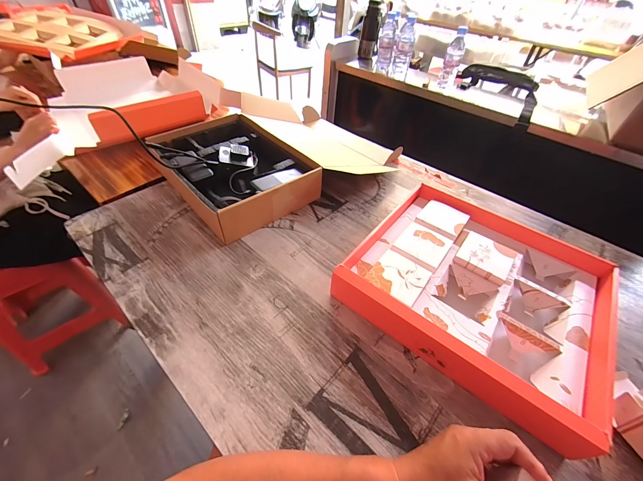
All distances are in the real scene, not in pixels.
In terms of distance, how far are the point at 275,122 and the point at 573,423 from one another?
3.033ft

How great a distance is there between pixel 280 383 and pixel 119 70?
131.8 centimetres

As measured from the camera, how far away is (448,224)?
1.816 feet

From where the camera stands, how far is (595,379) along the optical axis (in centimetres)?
36.2

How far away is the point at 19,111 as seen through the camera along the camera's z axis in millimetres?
958

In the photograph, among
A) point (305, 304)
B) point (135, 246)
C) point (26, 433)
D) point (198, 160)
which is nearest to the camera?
point (305, 304)

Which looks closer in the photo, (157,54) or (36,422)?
(36,422)

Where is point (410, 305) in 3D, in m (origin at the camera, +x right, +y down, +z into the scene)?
(0.139, 0.101, 0.435)

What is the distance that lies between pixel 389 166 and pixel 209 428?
2.351 ft

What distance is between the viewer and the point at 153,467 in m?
0.88

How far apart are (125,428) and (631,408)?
128.7cm

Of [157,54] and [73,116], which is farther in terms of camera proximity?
[157,54]

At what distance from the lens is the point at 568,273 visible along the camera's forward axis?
51.0 cm

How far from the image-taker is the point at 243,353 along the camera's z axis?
0.42 metres

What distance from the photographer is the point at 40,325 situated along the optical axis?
3.984ft

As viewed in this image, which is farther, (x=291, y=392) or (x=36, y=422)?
(x=36, y=422)

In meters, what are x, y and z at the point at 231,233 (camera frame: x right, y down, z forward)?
(-0.179, -0.014, 0.555)

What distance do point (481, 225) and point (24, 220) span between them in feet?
4.01

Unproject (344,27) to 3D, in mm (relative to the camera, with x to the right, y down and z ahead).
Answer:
(182, -1689, 2222)

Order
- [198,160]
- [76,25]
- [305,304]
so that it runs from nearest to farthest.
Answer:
[305,304] < [198,160] < [76,25]

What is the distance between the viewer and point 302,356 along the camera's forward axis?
0.42 m

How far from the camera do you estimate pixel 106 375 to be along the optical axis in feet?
3.47

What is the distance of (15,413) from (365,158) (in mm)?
1473
